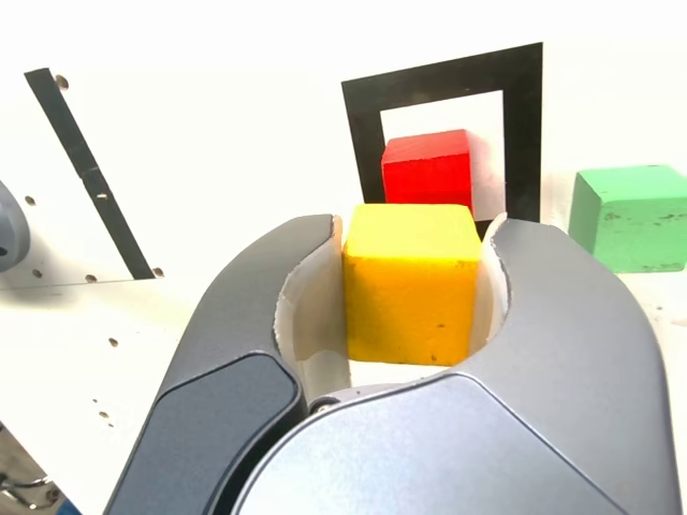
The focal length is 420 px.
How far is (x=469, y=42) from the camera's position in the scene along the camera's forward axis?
19.8 centimetres

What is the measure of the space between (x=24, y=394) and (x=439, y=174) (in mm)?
490

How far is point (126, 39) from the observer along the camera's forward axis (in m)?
0.23

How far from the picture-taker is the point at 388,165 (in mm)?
197

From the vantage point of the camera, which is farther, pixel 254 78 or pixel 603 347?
pixel 254 78

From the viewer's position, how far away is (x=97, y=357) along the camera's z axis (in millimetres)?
382

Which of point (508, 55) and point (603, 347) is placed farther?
point (508, 55)

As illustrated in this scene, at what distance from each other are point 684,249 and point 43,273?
1.395 ft

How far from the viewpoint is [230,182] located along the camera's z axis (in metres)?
0.26

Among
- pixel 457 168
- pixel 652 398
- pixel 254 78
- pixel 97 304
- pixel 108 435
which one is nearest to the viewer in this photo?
pixel 652 398

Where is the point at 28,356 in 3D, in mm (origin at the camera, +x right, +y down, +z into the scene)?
(-303, 96, 403)

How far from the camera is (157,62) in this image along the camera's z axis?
0.763ft

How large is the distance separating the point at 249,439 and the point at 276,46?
0.21m

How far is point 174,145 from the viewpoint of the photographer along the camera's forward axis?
10.09 inches

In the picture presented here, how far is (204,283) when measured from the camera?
1.015ft

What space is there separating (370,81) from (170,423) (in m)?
0.20

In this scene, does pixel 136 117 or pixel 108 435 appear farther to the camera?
pixel 108 435

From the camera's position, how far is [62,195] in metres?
0.29

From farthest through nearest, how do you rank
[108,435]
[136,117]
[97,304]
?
[108,435]
[97,304]
[136,117]

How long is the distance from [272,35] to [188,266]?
0.550 feet

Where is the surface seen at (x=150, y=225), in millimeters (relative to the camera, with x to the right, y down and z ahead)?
(-132, -22, 292)

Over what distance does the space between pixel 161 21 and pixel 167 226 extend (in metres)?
0.13

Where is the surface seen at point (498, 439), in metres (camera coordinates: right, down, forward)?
(0.020, 0.023, 0.054)
